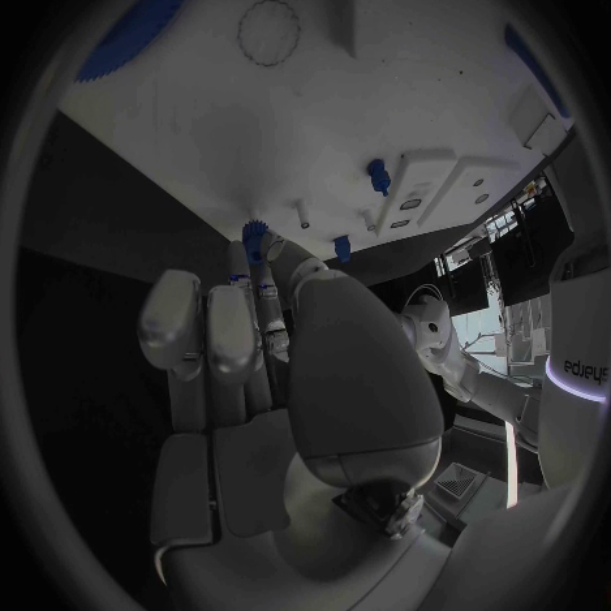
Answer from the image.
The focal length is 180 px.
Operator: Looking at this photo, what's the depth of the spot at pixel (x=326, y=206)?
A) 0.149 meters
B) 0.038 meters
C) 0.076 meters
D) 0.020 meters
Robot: A
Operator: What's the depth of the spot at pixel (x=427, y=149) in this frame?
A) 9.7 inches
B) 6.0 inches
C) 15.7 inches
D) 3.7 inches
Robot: D
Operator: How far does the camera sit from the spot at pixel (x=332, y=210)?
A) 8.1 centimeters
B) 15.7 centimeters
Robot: B
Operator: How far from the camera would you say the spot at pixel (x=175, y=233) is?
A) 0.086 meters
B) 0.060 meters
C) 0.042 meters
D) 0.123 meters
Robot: D
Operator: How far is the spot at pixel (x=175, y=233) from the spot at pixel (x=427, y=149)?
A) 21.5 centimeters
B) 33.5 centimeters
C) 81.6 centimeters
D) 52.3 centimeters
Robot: A
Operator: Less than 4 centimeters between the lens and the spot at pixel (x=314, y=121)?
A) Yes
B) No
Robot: B
